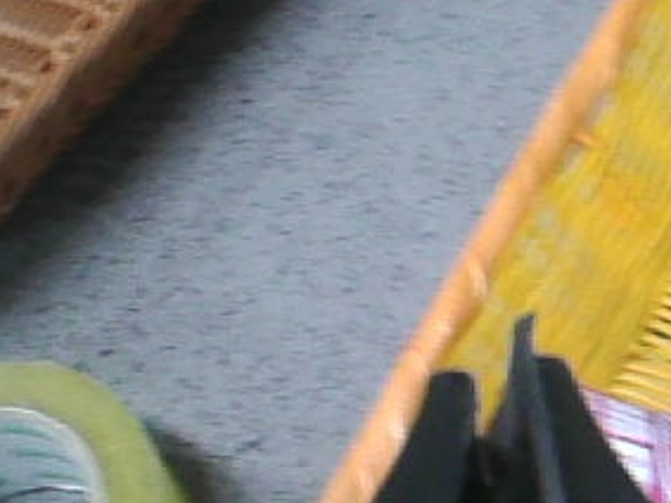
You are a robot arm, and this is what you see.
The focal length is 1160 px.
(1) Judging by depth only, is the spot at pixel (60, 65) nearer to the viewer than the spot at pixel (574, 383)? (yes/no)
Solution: no
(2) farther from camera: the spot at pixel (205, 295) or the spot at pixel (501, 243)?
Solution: the spot at pixel (205, 295)
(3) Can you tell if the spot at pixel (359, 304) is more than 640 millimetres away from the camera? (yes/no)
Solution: no
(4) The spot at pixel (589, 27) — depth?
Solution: ~462 millimetres
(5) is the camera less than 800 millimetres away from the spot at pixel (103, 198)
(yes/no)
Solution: yes
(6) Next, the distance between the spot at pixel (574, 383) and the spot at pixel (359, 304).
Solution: ~300 millimetres
